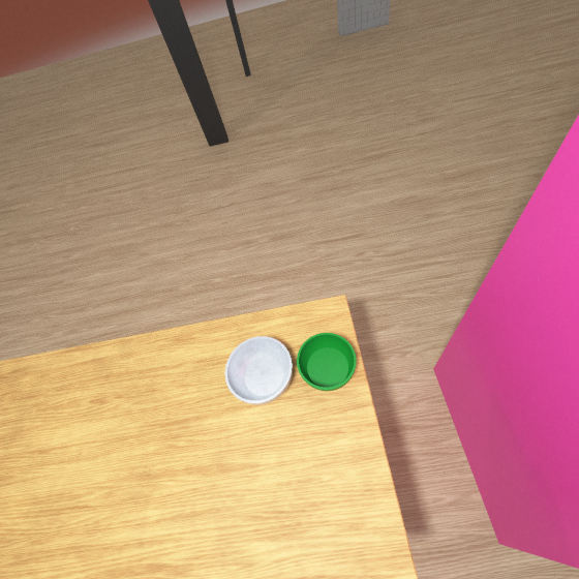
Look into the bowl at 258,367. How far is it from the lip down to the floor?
4 cm
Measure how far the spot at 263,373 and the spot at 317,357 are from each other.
11 cm
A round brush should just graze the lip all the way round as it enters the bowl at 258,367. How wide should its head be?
12 cm
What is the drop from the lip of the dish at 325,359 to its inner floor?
4 cm
